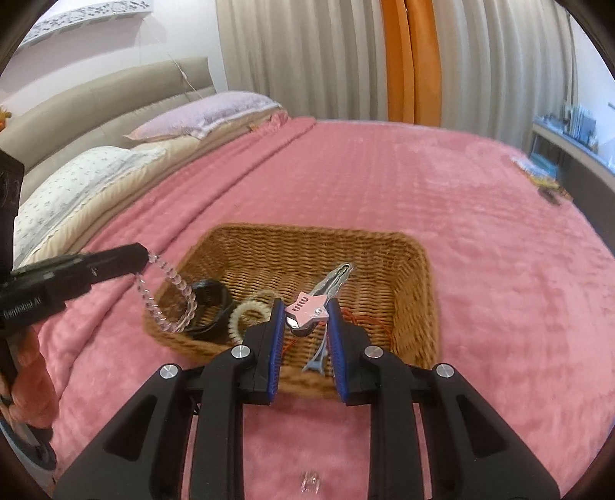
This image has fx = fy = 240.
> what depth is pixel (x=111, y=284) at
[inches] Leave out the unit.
12.4
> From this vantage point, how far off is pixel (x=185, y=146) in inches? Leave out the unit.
25.3
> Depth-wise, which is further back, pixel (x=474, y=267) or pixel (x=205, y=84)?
pixel (x=205, y=84)
